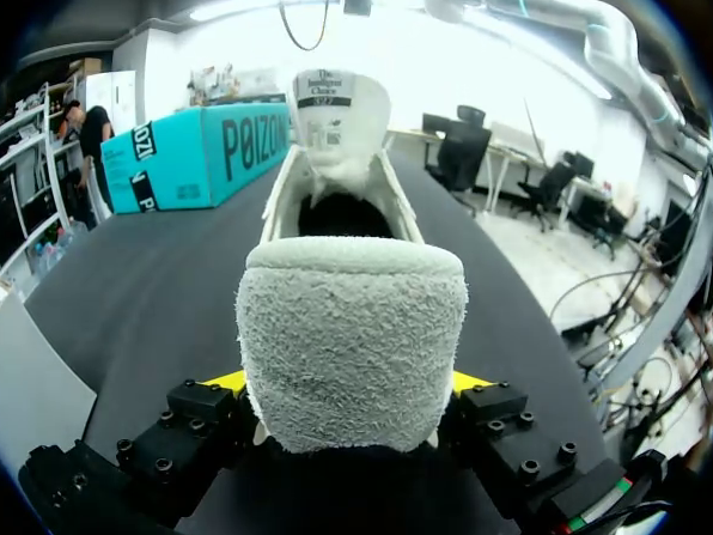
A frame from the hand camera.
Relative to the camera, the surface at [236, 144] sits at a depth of 36 cm.
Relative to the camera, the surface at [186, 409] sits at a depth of 6 cm.
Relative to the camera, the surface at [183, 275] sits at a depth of 20 cm.
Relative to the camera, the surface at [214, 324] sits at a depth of 16 cm.
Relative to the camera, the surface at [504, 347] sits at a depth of 16 cm.
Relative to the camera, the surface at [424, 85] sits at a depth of 239 cm.
